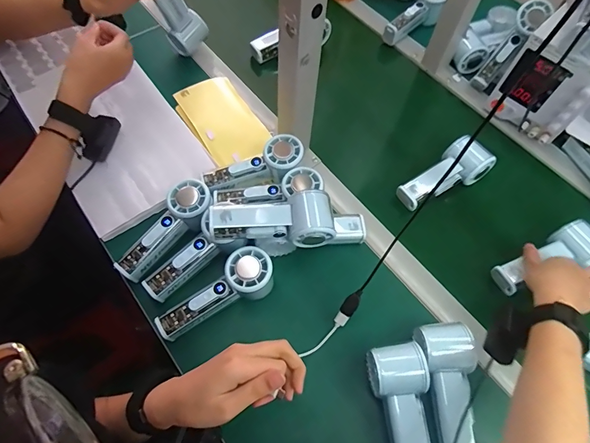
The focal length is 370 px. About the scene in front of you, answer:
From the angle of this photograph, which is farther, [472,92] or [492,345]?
[472,92]

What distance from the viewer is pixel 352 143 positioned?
4.937 ft

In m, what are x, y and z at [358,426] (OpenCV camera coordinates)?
(0.075, 0.239, 0.435)

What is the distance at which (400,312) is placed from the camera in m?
0.466

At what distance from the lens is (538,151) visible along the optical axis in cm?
64.1

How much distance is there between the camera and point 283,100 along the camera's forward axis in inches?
20.03

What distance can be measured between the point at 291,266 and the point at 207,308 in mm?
130

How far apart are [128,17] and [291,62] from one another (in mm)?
437

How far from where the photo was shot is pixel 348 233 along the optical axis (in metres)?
0.513

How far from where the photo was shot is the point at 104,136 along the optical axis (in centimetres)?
54.5

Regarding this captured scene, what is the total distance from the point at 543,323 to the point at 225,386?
12.64 inches

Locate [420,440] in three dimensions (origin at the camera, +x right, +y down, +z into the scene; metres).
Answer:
(0.135, 0.236, 0.402)

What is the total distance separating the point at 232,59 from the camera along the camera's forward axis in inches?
42.02

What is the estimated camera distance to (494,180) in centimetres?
70.4

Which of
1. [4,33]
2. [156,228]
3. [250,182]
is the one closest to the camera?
[156,228]

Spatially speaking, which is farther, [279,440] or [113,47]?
[113,47]

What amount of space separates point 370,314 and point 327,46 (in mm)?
718

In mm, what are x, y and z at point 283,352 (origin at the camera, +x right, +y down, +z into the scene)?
(-11, 122, 347)

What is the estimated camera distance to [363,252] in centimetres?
53.6

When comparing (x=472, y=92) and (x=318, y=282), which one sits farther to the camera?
(x=472, y=92)

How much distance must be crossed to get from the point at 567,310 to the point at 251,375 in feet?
1.044

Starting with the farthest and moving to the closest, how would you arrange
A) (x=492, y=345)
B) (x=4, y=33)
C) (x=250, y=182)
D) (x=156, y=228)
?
(x=4, y=33) > (x=250, y=182) > (x=156, y=228) > (x=492, y=345)

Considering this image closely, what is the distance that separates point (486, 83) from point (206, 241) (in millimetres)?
576
